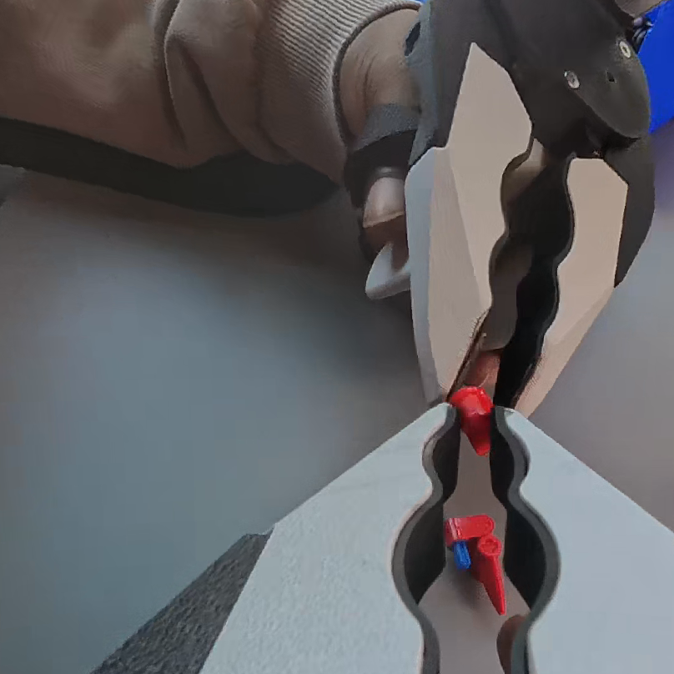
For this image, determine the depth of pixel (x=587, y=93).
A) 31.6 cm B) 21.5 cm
B
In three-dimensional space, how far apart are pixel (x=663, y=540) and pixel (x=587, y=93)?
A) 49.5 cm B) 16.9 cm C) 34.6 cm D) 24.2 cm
B
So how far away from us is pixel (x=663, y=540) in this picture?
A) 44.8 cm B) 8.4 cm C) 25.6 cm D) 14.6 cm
B
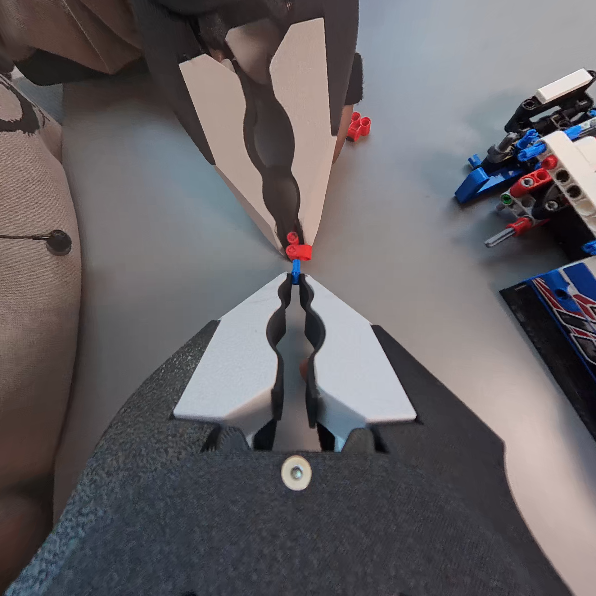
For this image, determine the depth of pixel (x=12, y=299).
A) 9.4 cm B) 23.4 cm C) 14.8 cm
C
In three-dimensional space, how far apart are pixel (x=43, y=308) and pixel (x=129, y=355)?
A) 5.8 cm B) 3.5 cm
A
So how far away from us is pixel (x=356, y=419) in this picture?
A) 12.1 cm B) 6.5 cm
B
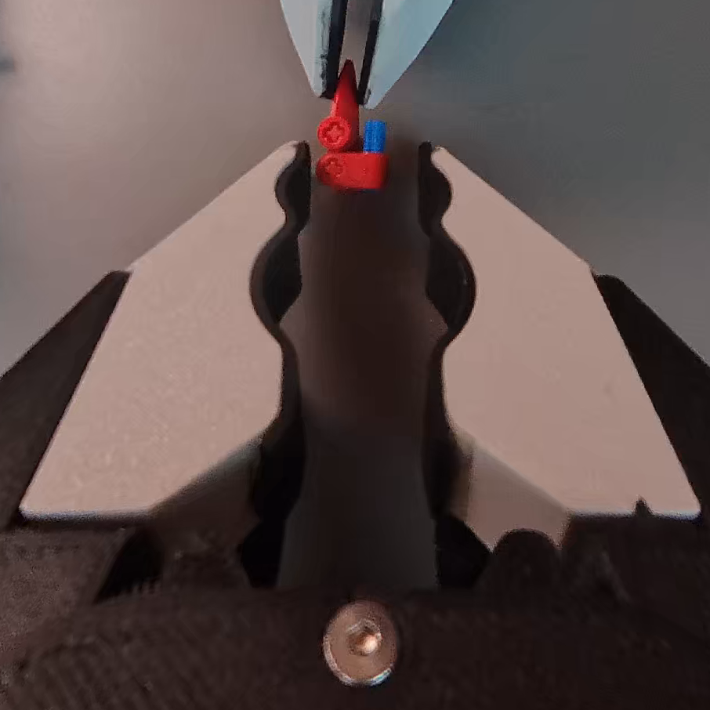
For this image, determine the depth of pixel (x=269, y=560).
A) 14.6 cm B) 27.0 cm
A
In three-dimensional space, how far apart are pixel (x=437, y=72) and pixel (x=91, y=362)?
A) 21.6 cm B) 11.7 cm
B
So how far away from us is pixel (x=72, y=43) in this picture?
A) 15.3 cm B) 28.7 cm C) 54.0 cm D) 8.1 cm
A
